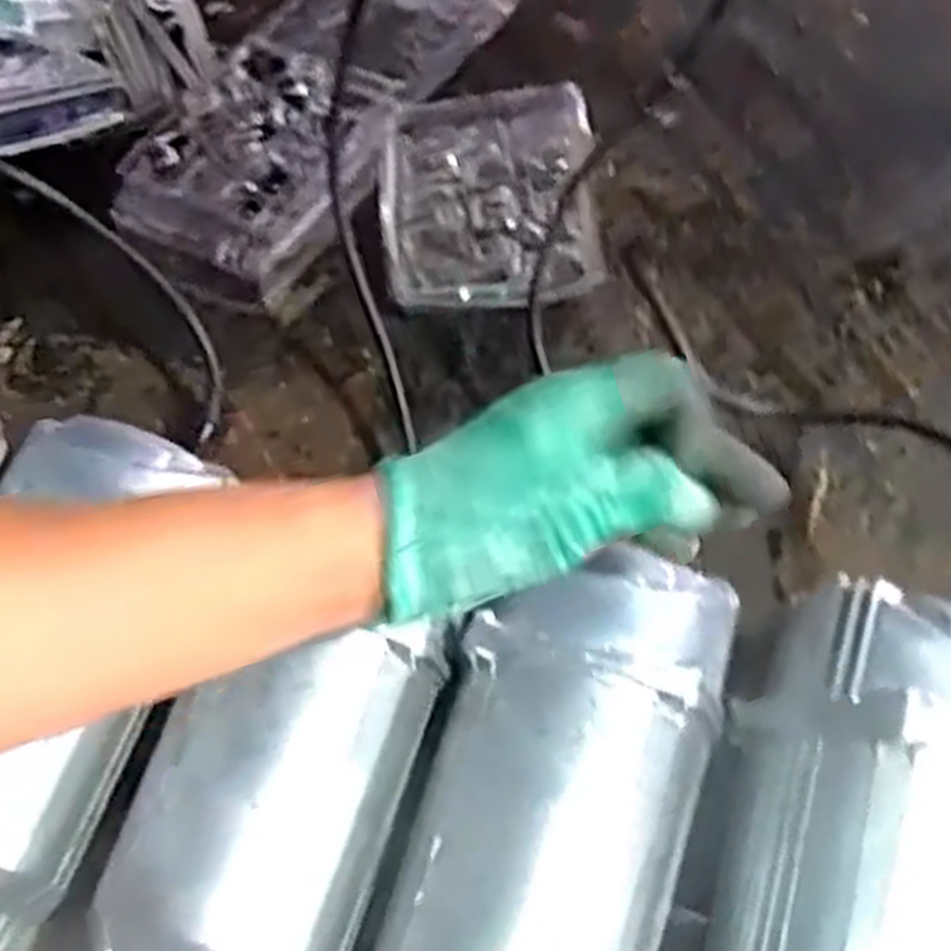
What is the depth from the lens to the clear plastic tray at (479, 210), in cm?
78.0
